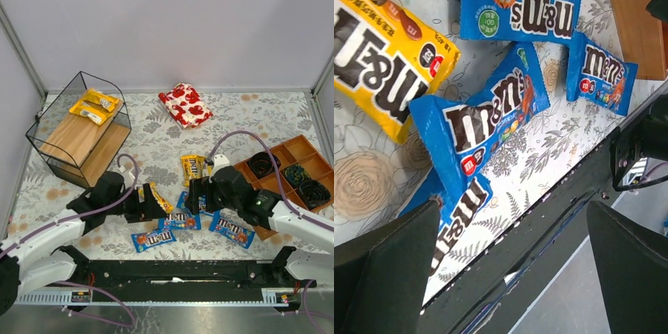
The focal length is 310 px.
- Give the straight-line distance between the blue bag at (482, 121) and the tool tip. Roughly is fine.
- About 2 inches
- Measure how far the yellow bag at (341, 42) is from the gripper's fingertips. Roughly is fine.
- About 4 inches
